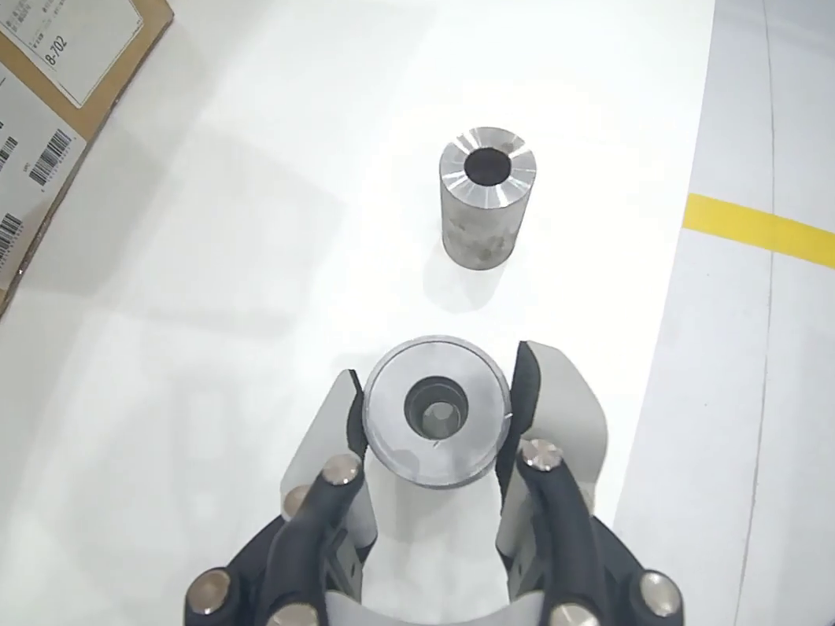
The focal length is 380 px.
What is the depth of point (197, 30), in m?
0.239
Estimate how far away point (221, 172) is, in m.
0.217
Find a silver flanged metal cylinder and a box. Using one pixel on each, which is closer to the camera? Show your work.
Silver flanged metal cylinder: pixel (489, 167), depth ≈ 15.7 cm
Box: pixel (58, 23), depth ≈ 18.0 cm
Comparison: 15.7 < 18.0
Closer to the camera: silver flanged metal cylinder
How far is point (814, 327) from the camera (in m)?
0.780
